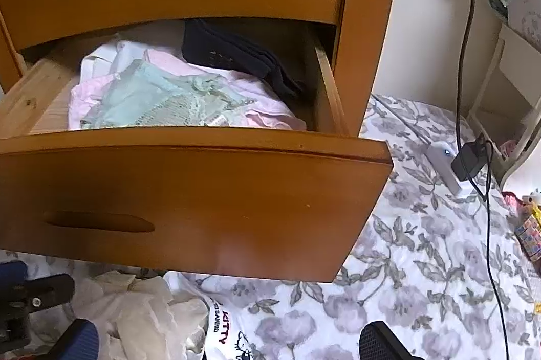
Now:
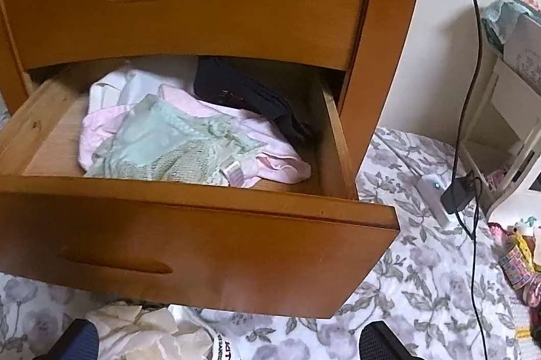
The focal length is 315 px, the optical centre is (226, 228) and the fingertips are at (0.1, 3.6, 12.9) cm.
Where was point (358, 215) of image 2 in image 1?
[343, 149]
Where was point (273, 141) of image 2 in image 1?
[264, 99]
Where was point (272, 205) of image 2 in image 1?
[246, 140]
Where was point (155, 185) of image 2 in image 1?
[127, 131]
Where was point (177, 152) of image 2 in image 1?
[159, 108]
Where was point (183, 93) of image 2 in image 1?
[170, 57]
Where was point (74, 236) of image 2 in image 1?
[56, 196]
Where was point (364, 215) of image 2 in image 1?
[351, 149]
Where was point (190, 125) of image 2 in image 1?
[174, 83]
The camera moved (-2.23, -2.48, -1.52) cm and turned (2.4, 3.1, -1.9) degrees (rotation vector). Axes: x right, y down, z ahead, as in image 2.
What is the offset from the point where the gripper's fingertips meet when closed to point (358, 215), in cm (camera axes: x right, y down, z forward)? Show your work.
In image 1: (343, 149)
Lens distortion: too large to triangulate
Depth by eye ~ 16.8 cm
Right of the camera ~ 7.5 cm
Down from the camera ~ -0.8 cm
Offset = (right, down, depth) - fingertips = (7.5, -0.8, 16.8) - (0.1, 3.6, 12.9) = (7.4, -4.4, 3.9) cm
Is that point where the fingertips would close? no
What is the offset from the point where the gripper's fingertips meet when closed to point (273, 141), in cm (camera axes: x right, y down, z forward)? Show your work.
In image 1: (264, 99)
Lens distortion: too large to triangulate
Depth by eye ~ 32.0 cm
Right of the camera ~ 4.9 cm
Down from the camera ~ -9.2 cm
Offset = (right, down, depth) - fingertips = (4.9, -9.2, 32.0) - (0.1, 3.6, 12.9) = (4.8, -12.8, 19.1) cm
Is that point where the fingertips would close? no
